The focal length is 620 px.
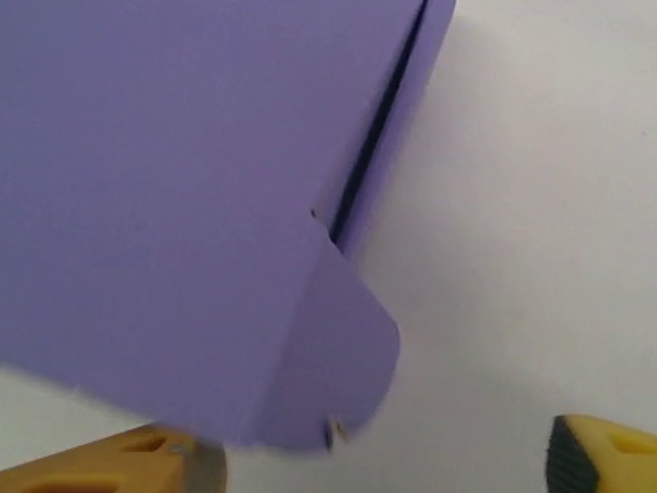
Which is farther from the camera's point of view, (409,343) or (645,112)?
(645,112)

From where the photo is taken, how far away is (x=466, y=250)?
7.13 inches

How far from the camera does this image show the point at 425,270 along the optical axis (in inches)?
7.02

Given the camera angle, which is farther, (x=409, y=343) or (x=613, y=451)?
(x=409, y=343)

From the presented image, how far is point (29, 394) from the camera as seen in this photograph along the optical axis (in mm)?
164

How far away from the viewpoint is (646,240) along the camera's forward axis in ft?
0.601

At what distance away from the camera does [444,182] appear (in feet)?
0.623

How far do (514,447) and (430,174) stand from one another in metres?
0.083

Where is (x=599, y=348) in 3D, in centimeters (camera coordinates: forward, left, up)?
(17.0, -7.7, -2.9)

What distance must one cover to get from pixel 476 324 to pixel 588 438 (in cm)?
9.3

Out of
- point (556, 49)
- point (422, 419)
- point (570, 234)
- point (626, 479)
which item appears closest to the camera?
point (626, 479)

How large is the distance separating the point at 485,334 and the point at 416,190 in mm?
48

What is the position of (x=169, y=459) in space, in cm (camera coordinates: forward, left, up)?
(7.9, 1.9, -2.6)

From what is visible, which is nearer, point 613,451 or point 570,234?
point 613,451

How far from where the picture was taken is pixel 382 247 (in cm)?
18.1

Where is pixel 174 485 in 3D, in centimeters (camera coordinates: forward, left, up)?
(7.8, 1.9, -2.9)

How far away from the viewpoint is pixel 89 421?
162mm

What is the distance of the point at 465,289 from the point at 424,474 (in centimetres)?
5.1

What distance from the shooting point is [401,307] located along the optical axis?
174 mm

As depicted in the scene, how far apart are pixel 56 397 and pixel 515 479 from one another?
119mm

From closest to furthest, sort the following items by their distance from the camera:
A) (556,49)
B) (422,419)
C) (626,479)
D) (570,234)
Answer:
(626,479)
(422,419)
(570,234)
(556,49)

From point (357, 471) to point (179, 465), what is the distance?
8.7 cm

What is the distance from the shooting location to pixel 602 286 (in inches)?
6.97
